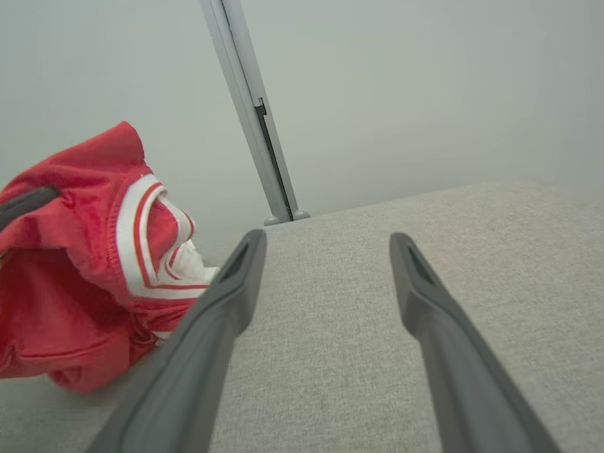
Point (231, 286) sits 8.4 cm from the camera.
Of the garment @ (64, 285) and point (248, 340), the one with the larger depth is point (248, 340).
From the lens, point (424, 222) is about 34.1 cm away.
